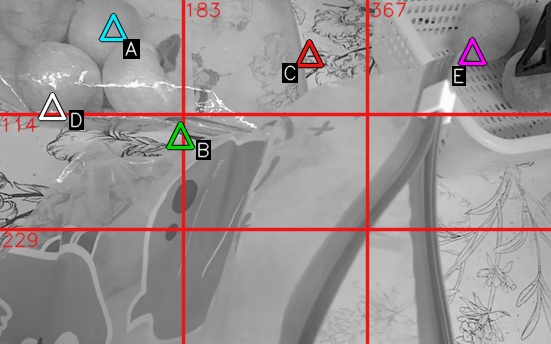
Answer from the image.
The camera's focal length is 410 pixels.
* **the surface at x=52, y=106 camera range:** 14.3in.
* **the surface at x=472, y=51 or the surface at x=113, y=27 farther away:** The surface at x=472, y=51.
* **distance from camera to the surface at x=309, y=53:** 20.7in.
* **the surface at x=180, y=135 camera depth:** 16.7in.
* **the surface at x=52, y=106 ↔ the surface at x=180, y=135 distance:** 4.5in.
